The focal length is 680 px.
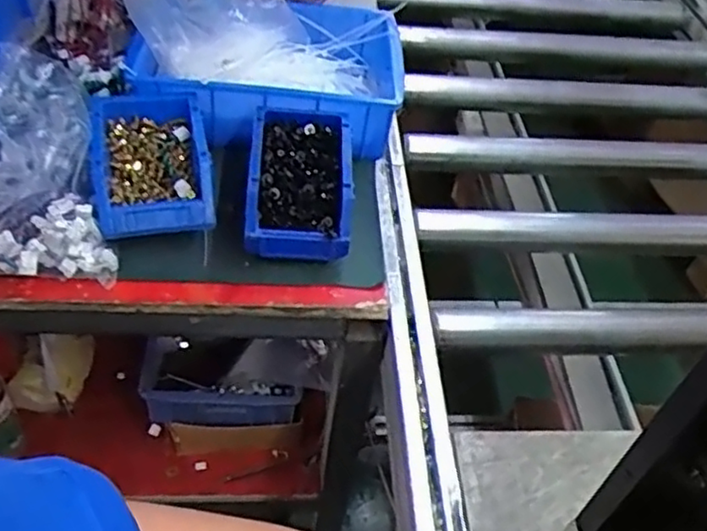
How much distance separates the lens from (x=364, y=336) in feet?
2.21

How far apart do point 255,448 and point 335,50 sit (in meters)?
0.55

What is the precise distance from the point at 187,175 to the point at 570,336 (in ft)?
1.40

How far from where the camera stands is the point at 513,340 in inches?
27.86

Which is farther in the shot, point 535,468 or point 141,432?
point 141,432

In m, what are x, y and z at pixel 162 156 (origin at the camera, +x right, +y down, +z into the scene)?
(-0.193, -0.110, 0.684)

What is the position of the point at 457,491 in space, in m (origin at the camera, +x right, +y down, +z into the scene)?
(0.084, 0.183, 0.545)

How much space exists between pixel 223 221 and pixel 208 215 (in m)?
0.02

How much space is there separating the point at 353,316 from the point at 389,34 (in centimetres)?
39.1

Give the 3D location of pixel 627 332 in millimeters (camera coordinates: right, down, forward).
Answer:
(285, 70, 702)

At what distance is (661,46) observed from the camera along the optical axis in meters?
1.20

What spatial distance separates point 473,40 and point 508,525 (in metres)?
0.83

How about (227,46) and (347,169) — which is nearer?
(347,169)

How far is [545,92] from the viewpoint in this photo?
106.4 centimetres

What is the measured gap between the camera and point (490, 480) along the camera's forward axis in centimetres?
55.4

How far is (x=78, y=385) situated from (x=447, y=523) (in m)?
0.66

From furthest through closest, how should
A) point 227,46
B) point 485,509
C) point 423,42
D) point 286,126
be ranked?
point 423,42, point 227,46, point 286,126, point 485,509

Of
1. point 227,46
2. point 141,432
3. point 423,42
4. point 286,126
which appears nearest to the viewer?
point 286,126

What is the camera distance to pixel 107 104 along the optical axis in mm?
686

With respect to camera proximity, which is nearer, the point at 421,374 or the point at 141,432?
the point at 421,374

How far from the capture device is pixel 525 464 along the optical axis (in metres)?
0.56

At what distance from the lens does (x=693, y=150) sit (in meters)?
0.95

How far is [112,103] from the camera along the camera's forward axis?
69.0cm
